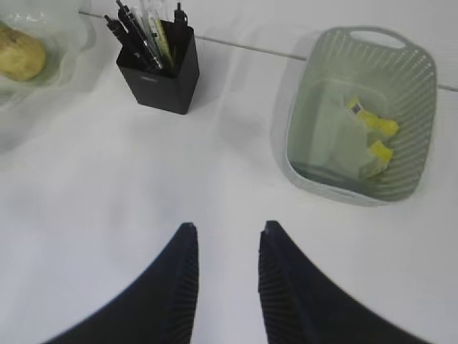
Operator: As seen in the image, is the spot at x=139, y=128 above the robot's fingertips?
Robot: yes
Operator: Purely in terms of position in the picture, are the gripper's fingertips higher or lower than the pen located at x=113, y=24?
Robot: lower
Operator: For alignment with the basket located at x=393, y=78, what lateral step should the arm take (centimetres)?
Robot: 23.1 cm to the right
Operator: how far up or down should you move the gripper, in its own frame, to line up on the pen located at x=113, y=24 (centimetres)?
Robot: 4.6 cm up
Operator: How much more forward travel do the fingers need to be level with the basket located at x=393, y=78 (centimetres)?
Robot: 37.0 cm
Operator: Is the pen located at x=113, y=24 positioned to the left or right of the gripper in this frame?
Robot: left
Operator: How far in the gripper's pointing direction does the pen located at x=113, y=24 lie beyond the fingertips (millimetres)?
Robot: 323 mm
